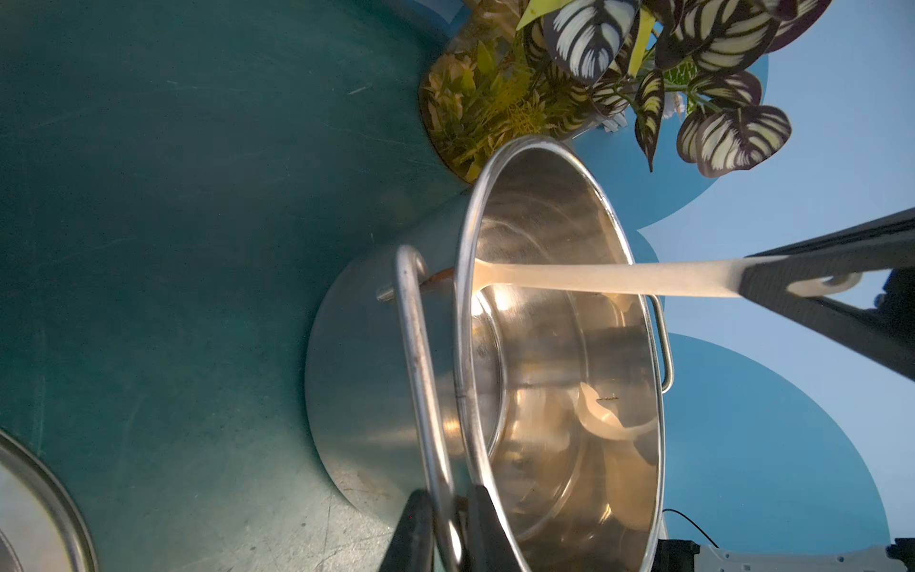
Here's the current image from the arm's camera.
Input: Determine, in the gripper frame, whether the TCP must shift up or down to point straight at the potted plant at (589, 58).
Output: up
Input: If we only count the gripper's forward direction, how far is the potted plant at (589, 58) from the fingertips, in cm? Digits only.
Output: 17.9
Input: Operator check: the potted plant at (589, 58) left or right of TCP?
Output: right
